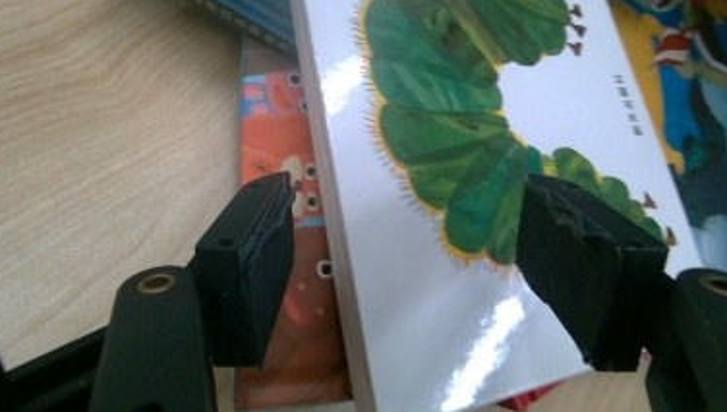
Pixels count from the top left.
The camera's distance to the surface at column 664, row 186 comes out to 14.8 centimeters.
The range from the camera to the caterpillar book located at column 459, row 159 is 12.2 centimeters.
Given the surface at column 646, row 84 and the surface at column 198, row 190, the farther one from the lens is the surface at column 646, row 84.
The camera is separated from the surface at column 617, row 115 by 15.0 centimeters.
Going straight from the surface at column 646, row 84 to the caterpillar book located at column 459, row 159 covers 12.5 centimeters.
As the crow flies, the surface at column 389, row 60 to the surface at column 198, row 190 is 7.4 centimeters.
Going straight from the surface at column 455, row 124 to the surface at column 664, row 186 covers 8.5 centimeters.
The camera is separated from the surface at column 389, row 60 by 12.3 centimeters.
